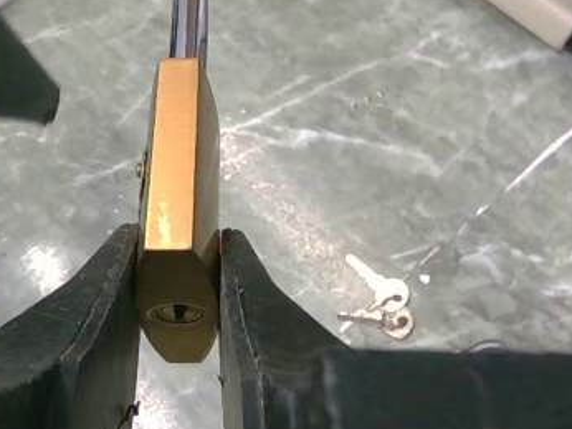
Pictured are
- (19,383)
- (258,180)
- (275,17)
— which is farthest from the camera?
(275,17)

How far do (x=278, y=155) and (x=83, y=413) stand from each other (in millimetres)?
363

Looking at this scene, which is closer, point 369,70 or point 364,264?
point 364,264

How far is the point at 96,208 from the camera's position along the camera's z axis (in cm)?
44.8

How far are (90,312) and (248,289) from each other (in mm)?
25

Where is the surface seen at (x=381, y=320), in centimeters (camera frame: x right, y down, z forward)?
(5.6, 6.4, 40.9)

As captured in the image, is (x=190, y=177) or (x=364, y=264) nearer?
(x=190, y=177)

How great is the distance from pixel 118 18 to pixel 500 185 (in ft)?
0.994

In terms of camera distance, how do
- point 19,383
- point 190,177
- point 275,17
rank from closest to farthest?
1. point 19,383
2. point 190,177
3. point 275,17

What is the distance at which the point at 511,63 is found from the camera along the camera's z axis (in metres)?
0.447

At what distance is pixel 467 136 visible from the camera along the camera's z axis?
436mm

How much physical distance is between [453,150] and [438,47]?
0.252ft

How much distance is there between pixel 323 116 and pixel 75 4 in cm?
22.5

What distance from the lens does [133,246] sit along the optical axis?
13.0 cm

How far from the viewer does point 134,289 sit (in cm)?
12.7

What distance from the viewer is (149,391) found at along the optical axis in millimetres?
411

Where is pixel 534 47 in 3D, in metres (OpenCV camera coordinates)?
(0.165, -0.113, 0.448)

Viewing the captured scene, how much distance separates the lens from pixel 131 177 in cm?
45.1

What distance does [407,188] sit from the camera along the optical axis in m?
0.430

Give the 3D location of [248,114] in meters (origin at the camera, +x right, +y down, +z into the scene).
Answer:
(-0.027, -0.071, 0.456)

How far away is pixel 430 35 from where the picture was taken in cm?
45.8

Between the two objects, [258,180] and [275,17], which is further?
[275,17]

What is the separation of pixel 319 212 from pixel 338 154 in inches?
1.64
